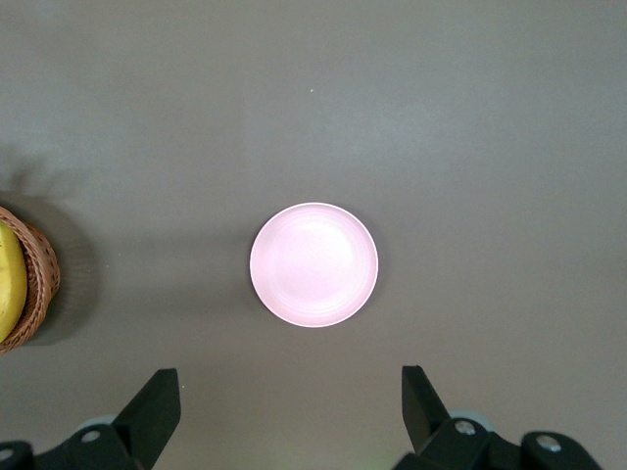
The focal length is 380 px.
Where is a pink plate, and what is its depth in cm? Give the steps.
Position in the image: (313, 265)
Edges: (249, 265), (378, 265)
Size in the image = 378 - 249 = 129 px
Real size ≈ 20.0 cm
Depth = focal length × real size / size in the image = 380 × 20.0 / 129 = 58.9 cm
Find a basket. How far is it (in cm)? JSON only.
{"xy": [39, 274], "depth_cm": 53.8}
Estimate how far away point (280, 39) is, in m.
0.559
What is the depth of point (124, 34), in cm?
55.9
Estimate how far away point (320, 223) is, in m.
0.588
